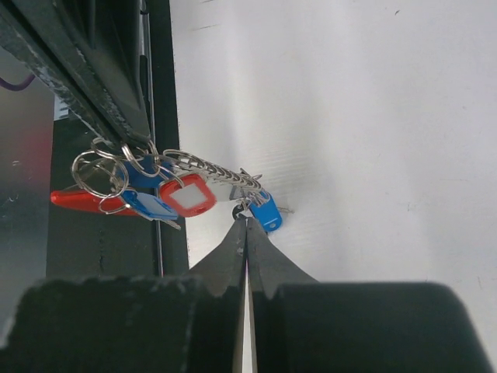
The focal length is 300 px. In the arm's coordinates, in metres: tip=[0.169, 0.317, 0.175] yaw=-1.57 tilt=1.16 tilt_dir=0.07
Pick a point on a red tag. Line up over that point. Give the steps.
Red tag: pixel (192, 200)
Where the gripper would land: (274, 250)
Gap right in the picture ~ -0.024 m
Gap up in the picture ~ 0.011 m
Picture right, in the arm's axes = (cos(yaw), sin(yaw)) = (cos(-1.57), sin(-1.57)) = (0.001, -1.000)
Picture up, in the arm's axes = (-sin(yaw), cos(yaw)) = (1.000, 0.001)
Move = gap right * picture right + gap up * picture up = -0.024 * (0.001, -1.000) + 0.011 * (1.000, 0.001) = (0.011, 0.024) m
New position = tip + move = (0.169, 0.317) + (0.011, 0.024) = (0.180, 0.341) m
Length of the move = sqrt(0.011**2 + 0.024**2) = 0.026 m
Lined up before the move (within 0.02 m)? 0.026 >= 0.02, so no
